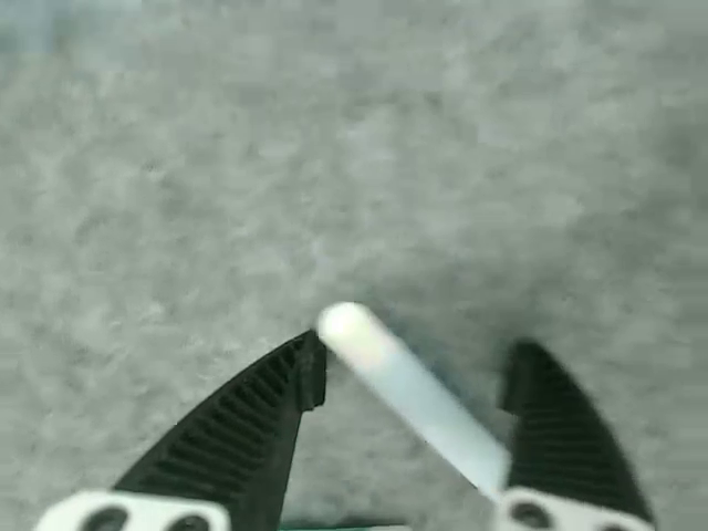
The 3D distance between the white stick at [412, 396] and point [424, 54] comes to 7.3 centimetres.
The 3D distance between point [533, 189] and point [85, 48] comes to 8.9 centimetres.
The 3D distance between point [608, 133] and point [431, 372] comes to 6.6 centimetres.
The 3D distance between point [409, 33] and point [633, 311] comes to 7.7 centimetres.
